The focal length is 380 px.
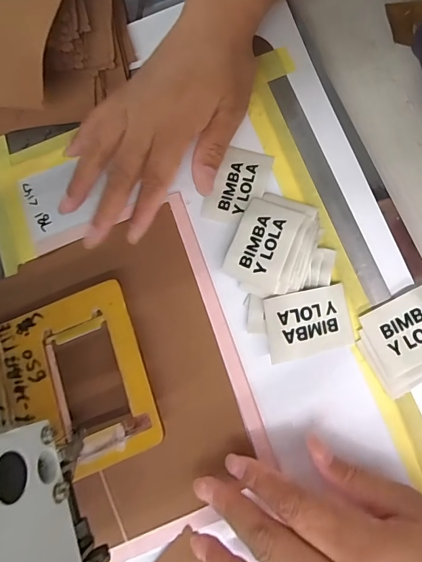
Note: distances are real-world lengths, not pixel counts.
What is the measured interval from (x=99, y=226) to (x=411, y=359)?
0.220 metres

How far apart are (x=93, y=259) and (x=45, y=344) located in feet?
0.200

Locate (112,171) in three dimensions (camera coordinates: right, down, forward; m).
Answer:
(-0.063, -0.075, 0.254)

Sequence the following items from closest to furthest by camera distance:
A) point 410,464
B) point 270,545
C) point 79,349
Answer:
point 270,545, point 410,464, point 79,349

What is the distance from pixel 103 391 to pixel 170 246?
0.105 meters

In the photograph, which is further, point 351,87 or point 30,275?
point 30,275

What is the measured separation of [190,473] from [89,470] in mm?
61

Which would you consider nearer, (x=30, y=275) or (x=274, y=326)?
(x=274, y=326)

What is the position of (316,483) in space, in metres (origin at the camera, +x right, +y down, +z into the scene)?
(0.066, 0.116, 0.249)

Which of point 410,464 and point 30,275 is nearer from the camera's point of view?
point 410,464

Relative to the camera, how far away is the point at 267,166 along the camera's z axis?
264 millimetres

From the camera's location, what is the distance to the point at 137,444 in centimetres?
26.5

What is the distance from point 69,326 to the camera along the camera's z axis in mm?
280

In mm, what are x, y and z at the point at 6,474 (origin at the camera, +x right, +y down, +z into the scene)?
(-76, 71, 184)

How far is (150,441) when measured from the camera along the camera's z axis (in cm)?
26.4

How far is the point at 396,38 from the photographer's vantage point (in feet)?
0.776

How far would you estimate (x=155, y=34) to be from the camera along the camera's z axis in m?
0.294

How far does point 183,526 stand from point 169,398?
7.2 cm

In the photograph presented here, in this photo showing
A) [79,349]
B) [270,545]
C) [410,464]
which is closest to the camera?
[270,545]

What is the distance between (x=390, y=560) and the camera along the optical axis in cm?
19.6

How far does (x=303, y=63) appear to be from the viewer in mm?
261

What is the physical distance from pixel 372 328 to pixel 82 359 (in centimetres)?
19.7

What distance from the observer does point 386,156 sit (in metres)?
0.262
